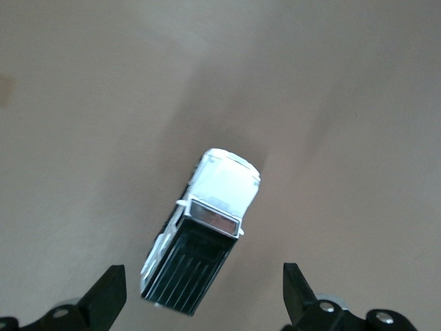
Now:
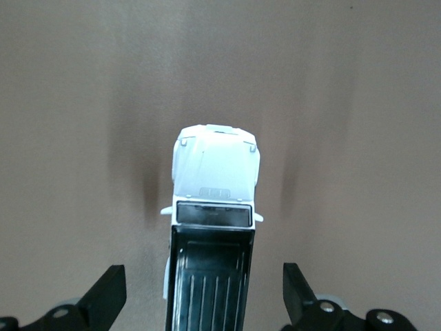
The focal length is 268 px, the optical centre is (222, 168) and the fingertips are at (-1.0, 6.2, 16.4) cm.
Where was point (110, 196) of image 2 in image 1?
[139, 178]
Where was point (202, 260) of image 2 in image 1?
[195, 246]
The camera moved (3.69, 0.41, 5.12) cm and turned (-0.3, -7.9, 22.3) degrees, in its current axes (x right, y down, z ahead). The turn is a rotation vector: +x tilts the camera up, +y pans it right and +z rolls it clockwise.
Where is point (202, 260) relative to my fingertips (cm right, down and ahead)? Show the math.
Match in image 1: (195, 246)
Lens distortion: small
Corrected for the turn = (195, 246) rotated by (0.3, 7.9, -22.3) degrees = (263, 242)
Shift in x = 263 - 202 = 61 px
Pixels from centre = 263 - 222 = 41 px
Depth = (focal length * move right - pixels from centre * move ahead) / shift = (268 * 3.69 - 41 * 5.12) / 61 = (988.92 - 209.92) / 61 = 779 / 61 = 12.8 cm
Right of the camera = (x - centre x) * depth / focal length = (202 - 222) * 12.8 / 268 = -1.0 cm
Down from the camera = (y - centre y) * depth / focal length = (260 - 168) * 12.8 / 268 = 4.4 cm
Offset = (right, down, depth) - fingertips = (-1.0, 4.4, 12.8) - (-1.0, 6.2, 16.4) = (0.0, -1.8, -3.6) cm
Is that point where the fingertips would close? no
